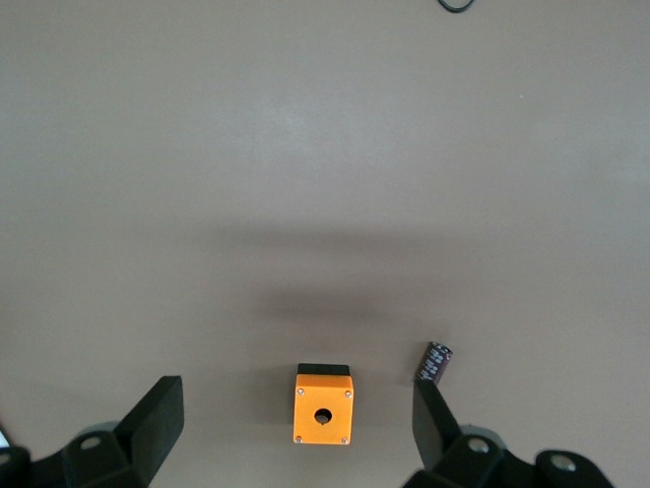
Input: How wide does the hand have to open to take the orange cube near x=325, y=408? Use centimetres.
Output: 7.2 centimetres
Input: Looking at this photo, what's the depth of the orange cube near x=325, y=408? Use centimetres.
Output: 48.5 centimetres
